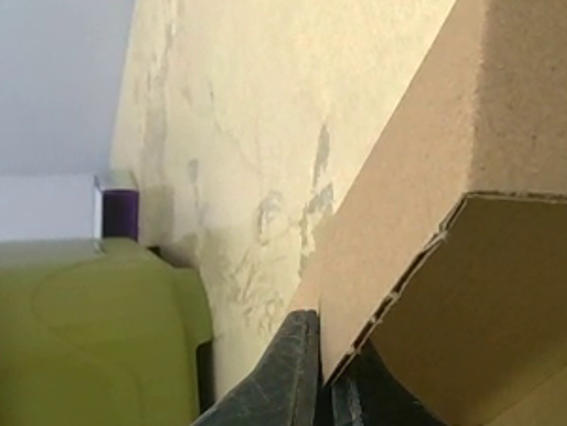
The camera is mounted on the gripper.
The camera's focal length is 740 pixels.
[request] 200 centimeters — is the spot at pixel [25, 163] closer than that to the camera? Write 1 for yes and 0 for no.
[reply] 1
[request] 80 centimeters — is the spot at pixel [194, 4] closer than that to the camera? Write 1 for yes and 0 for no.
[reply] 1
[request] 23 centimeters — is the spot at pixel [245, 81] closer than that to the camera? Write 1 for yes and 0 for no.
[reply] 0
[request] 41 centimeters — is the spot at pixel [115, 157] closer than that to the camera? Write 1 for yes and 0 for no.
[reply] 0
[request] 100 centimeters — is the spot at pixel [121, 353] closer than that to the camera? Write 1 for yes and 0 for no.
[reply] 1
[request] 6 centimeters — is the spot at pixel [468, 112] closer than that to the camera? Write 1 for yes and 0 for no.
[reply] 0
